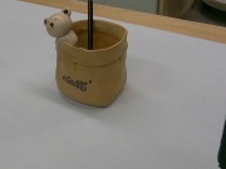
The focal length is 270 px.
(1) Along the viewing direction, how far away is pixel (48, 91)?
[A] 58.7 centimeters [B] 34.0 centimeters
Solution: B
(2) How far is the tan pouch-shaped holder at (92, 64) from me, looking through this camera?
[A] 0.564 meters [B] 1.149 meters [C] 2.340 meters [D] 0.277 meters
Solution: D
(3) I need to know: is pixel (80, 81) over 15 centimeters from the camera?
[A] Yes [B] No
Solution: A
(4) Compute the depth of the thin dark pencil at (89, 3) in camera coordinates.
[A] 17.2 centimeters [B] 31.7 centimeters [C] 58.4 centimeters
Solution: B
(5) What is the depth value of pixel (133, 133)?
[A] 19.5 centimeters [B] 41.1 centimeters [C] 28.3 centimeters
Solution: C
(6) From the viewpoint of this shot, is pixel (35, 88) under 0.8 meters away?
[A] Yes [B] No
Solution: A
